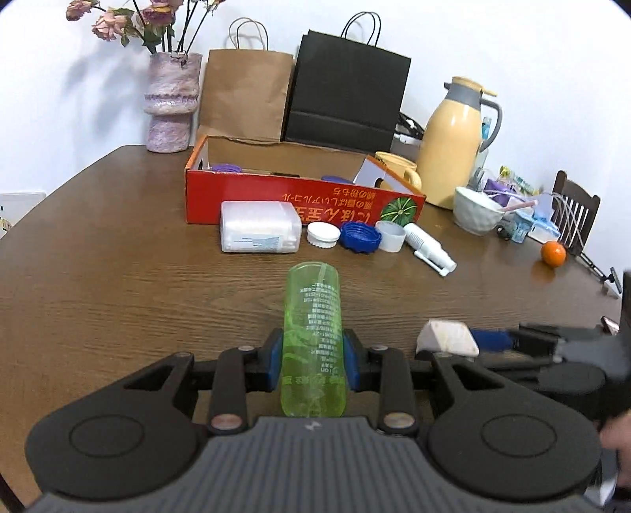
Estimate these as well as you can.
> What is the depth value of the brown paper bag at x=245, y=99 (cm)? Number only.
58.6
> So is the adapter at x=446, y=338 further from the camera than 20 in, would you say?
No
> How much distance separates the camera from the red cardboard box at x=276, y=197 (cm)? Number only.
34.6
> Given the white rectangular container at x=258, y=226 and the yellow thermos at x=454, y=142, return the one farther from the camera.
yellow thermos
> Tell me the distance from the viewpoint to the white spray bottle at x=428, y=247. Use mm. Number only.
375
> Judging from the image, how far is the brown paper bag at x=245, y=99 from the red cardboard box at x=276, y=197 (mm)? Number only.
397
